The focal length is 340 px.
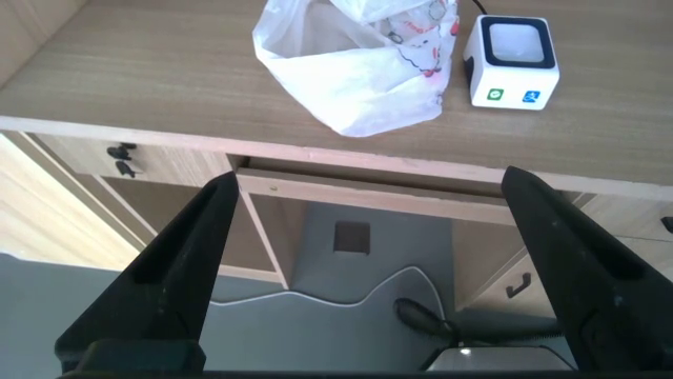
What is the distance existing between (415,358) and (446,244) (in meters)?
0.36

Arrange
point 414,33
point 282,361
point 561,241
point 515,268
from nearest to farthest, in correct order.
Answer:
1. point 561,241
2. point 414,33
3. point 515,268
4. point 282,361

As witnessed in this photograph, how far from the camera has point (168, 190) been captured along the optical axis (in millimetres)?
827

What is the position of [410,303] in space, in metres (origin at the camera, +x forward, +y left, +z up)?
(1.013, -0.206, -0.300)

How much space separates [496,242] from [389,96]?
504 millimetres

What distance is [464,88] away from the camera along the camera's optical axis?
48.3 cm

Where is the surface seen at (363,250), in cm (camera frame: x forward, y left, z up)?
(110.7, -7.6, -15.9)

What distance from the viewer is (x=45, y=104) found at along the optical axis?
45.9 centimetres

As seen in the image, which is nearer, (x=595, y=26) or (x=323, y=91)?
(x=323, y=91)

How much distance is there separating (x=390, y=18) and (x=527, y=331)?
0.91 meters

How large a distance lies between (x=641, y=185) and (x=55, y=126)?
2.399ft

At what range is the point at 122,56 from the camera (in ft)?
1.69

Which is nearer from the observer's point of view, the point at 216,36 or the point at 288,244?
the point at 216,36

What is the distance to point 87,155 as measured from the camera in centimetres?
52.4

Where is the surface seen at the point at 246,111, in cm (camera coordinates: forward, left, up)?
(45.4, 12.2, 11.7)

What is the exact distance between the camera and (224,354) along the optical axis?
957mm

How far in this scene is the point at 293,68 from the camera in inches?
14.61

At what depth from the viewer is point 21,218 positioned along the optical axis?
757mm

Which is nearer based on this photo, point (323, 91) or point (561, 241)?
point (561, 241)

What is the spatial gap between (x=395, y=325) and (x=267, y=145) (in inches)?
29.41

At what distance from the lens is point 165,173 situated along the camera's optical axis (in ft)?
1.77

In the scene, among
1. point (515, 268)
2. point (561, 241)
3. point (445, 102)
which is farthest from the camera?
point (515, 268)

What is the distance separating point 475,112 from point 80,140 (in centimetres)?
55.4
